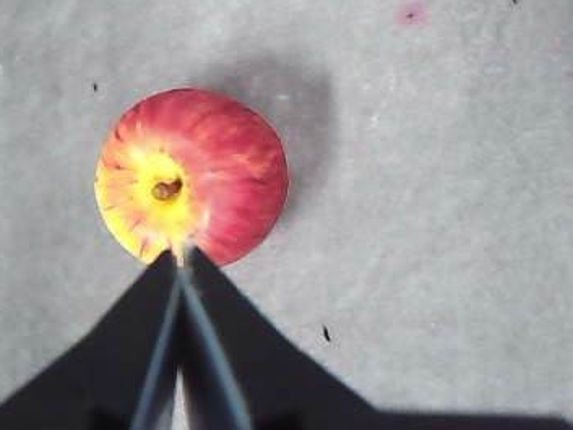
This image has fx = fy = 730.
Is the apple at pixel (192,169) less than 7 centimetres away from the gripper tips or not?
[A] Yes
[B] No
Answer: [B]
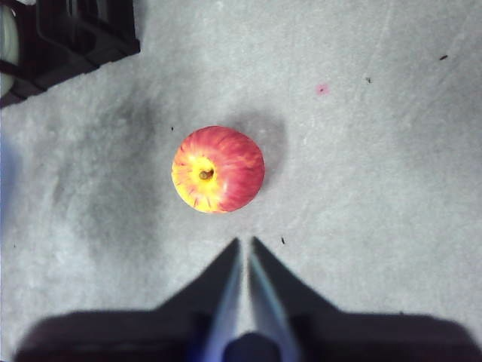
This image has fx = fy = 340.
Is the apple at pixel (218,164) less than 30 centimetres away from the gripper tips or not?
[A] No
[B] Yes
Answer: [B]
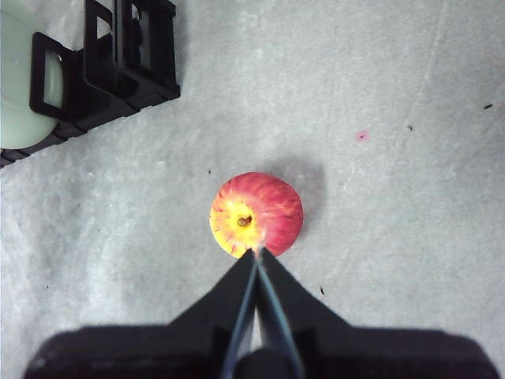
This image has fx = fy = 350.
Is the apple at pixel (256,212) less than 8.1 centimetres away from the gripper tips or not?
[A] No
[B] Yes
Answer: [A]
